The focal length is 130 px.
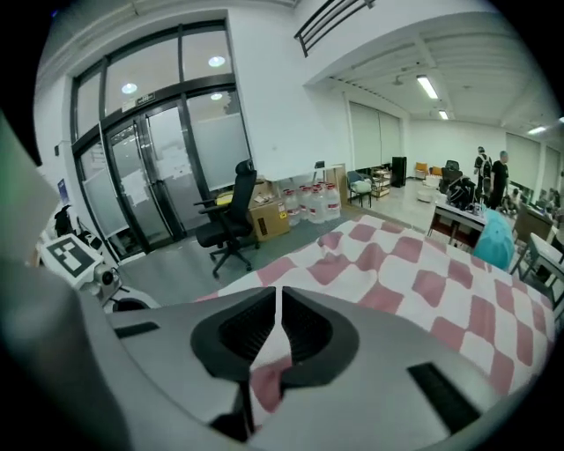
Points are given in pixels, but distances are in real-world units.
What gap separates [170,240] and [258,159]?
7.392 feet

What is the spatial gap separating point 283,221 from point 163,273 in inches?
74.06

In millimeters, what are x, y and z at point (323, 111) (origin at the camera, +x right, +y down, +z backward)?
(882, -2289, -2180)

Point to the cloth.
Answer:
[263,374]

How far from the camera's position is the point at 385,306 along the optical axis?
0.155 metres

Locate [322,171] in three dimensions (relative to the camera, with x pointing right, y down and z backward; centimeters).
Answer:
(80.2, -98.7, -237.0)

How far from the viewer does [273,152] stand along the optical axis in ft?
7.047

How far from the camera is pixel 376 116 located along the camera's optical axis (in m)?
2.906

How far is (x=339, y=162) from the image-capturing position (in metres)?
2.752

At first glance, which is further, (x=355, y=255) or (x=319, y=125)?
(x=319, y=125)

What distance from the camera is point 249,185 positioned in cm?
129.0

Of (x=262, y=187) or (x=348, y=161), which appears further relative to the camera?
(x=348, y=161)

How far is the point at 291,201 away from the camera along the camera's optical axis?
1997 mm

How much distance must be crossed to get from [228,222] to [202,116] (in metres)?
1.979

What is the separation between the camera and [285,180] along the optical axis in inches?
80.45

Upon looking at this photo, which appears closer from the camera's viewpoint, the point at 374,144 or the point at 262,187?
the point at 262,187

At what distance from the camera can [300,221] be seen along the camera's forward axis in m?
2.150

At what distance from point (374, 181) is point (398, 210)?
1.173m
